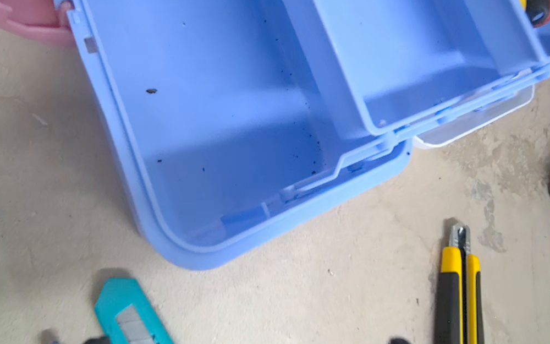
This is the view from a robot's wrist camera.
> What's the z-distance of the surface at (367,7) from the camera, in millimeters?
214 millimeters
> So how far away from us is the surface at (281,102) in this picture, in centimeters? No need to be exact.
26 centimeters
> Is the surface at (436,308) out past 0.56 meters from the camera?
no
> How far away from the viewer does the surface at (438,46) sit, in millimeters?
236 millimeters
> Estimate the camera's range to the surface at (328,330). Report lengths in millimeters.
246 millimeters
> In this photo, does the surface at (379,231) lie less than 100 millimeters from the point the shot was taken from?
no
